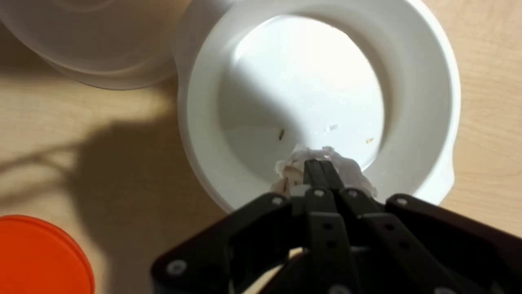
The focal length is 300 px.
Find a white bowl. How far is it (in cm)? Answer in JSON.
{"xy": [332, 70], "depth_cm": 29.8}
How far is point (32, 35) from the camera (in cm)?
23.9
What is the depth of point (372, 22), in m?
0.262
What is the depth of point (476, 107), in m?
0.308
